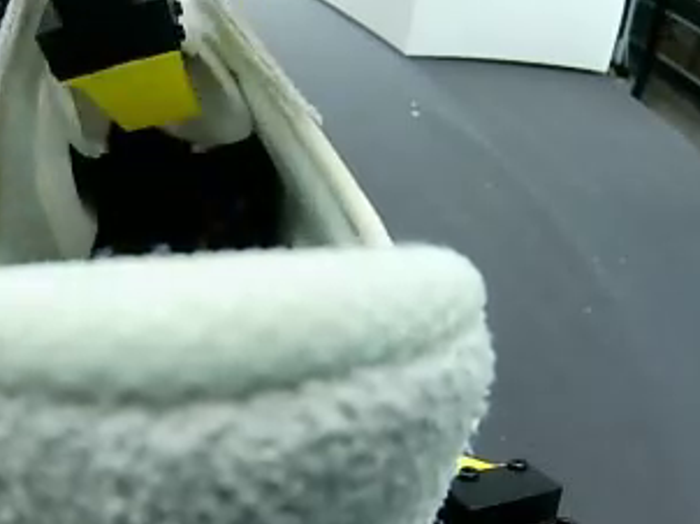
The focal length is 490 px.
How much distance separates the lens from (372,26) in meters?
0.461

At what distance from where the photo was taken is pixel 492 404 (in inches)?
6.34

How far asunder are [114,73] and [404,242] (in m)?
0.152

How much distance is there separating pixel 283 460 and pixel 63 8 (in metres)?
0.085

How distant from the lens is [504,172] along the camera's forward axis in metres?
0.282

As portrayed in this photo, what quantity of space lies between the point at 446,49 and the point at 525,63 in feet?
0.360

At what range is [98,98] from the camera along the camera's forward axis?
9.4cm

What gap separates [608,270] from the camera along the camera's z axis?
0.231m

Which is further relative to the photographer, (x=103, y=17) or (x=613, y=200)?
(x=613, y=200)

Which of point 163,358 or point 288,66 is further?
point 288,66

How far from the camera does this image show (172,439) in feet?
0.125

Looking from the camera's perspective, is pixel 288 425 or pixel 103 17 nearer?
pixel 288 425

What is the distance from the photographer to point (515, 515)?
73 mm

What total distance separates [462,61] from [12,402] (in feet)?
1.545

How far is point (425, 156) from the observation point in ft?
0.916

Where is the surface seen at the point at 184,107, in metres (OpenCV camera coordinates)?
(-0.039, -0.038, 0.111)

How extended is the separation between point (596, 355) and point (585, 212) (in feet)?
0.364

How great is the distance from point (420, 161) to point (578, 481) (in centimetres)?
18.7

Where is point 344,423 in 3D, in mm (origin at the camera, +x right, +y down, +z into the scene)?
(0, 15, 44)

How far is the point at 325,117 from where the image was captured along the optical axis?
11.79 inches

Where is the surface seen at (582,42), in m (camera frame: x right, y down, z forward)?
(0.285, -0.240, 0.481)

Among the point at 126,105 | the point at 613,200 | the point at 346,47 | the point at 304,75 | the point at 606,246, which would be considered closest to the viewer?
the point at 126,105

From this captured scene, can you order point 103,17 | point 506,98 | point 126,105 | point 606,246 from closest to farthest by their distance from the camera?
point 103,17, point 126,105, point 606,246, point 506,98
